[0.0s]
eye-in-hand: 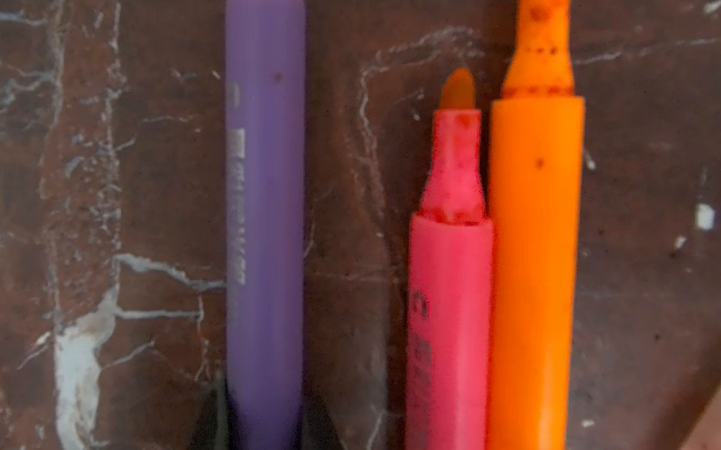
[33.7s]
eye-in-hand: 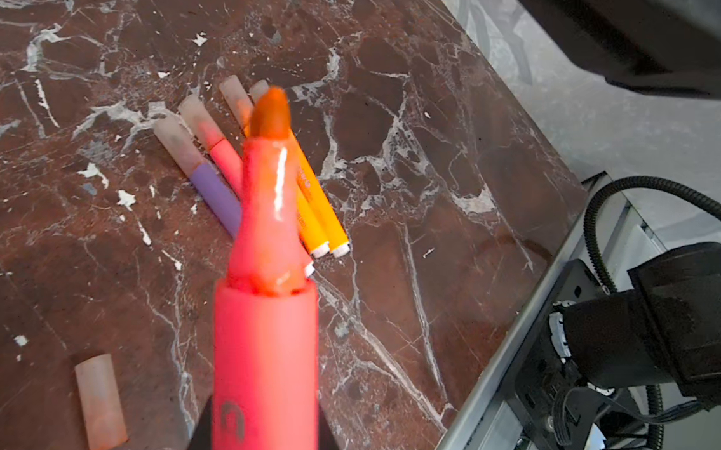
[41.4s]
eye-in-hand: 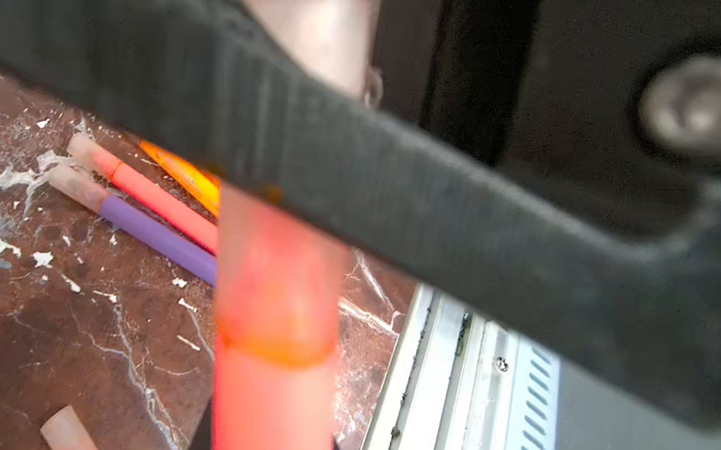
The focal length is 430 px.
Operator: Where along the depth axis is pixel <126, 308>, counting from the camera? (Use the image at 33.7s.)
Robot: ~203 mm
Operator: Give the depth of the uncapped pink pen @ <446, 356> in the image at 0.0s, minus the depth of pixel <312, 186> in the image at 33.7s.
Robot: -207 mm
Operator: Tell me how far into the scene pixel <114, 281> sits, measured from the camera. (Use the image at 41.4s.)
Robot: ~239 mm
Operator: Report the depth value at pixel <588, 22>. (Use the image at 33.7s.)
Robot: ~118 mm
